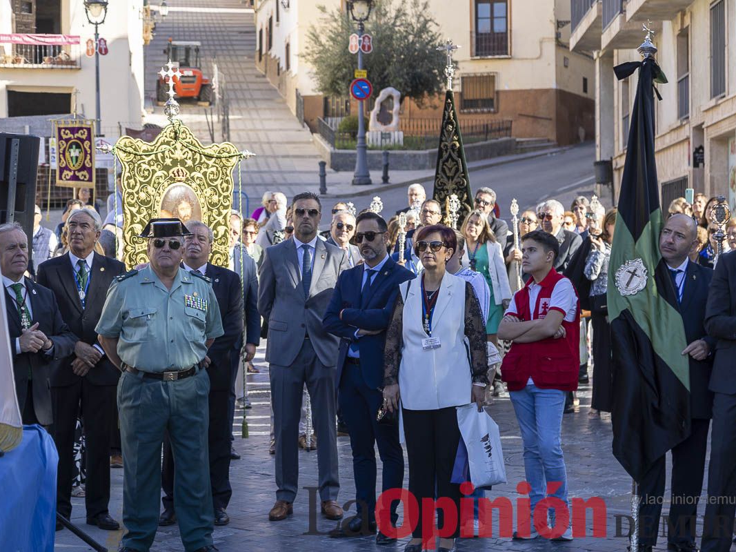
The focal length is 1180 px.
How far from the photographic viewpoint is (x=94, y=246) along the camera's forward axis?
27.6 ft

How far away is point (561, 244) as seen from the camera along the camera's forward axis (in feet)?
40.4

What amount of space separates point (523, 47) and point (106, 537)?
137 ft

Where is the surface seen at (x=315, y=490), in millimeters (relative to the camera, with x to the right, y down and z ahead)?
(-371, 1520, 8370)

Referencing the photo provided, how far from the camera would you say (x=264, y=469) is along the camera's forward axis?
969 centimetres

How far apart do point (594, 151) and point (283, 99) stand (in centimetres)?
1572

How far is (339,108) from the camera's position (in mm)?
46227

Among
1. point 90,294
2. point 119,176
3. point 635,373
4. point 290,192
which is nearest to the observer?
point 635,373

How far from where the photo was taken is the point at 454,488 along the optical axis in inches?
279

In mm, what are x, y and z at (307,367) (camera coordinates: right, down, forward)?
(-428, 645, 8355)

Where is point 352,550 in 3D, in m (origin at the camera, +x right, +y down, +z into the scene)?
(-0.09, 1.68, 7.23)

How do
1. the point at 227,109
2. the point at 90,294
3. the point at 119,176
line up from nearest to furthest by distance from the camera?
the point at 90,294 → the point at 119,176 → the point at 227,109

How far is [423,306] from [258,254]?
7.04 meters

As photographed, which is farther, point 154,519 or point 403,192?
point 403,192

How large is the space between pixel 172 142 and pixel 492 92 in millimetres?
38560

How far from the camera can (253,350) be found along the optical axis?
8.76 meters

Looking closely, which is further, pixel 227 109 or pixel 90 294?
pixel 227 109

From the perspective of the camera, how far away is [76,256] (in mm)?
8256

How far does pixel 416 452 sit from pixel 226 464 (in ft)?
5.59

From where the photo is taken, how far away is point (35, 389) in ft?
24.2

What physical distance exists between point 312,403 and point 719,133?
13798mm

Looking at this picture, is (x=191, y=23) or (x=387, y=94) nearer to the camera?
(x=387, y=94)

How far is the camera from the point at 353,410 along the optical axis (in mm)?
7759
